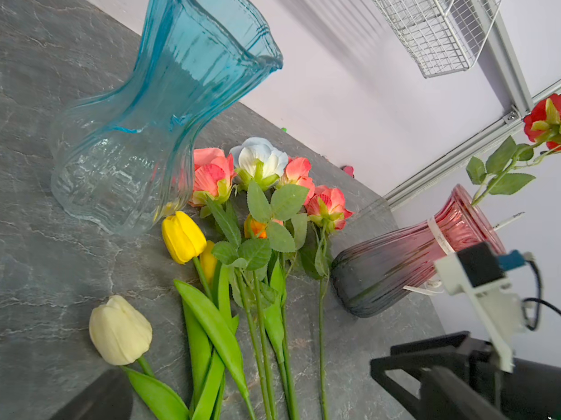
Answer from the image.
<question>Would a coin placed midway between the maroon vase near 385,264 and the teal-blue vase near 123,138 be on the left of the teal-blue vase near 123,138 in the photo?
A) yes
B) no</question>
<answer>B</answer>
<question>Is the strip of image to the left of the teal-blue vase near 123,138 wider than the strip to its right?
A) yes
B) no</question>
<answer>B</answer>
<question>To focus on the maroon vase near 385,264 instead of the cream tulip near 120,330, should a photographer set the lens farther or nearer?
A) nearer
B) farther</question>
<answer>B</answer>
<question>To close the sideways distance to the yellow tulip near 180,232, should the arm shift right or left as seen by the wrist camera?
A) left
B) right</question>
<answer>A</answer>
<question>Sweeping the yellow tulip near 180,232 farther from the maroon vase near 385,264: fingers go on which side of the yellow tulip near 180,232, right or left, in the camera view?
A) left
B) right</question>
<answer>B</answer>
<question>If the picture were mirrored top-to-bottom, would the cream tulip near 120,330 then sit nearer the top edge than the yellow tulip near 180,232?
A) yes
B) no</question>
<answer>A</answer>
